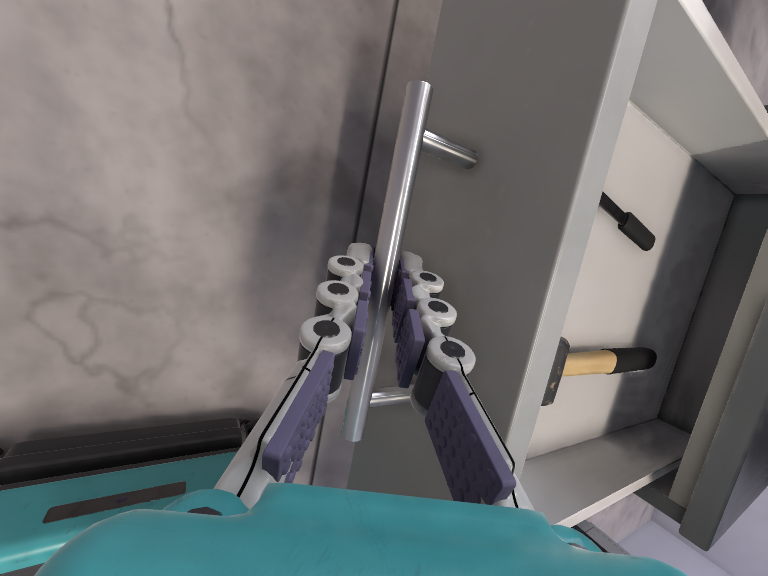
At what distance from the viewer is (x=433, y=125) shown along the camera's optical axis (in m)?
0.19

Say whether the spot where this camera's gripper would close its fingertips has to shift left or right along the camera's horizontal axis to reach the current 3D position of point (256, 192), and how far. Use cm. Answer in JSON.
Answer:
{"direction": "left", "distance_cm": 23.4}

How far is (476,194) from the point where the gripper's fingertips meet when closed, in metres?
0.06

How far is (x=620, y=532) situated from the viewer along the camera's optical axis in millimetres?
2149

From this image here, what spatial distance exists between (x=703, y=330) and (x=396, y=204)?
0.54 metres

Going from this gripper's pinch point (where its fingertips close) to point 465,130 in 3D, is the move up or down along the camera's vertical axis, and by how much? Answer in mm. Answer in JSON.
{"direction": "up", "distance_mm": 81}

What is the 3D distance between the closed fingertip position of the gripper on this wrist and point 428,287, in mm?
26

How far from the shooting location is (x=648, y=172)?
0.985 ft

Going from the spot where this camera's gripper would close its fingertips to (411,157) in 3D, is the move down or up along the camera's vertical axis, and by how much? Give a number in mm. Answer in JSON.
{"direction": "up", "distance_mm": 55}

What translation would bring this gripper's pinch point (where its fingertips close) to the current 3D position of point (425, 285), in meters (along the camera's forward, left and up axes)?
(-0.018, -0.018, -0.001)

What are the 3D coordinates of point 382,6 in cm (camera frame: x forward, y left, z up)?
(61.7, 0.3, 55.0)

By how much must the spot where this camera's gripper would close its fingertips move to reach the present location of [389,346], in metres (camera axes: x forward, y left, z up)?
(0.060, -0.005, -0.041)

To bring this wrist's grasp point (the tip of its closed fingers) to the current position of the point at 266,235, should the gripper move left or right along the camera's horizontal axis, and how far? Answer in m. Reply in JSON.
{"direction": "left", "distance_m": 0.225}

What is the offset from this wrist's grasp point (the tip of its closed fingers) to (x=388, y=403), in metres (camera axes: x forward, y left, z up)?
(0.014, -0.003, -0.062)

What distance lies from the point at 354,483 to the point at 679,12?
1.147ft

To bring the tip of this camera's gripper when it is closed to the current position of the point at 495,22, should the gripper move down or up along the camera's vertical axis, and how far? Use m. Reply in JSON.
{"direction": "up", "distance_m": 0.128}

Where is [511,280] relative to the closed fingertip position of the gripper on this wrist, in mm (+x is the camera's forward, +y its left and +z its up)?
(-16, -55, 1)

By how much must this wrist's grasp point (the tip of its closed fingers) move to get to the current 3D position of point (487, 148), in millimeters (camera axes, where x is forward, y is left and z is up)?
(2, -51, 65)

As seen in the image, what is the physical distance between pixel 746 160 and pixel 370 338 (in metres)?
0.44

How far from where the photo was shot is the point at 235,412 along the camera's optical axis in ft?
2.15
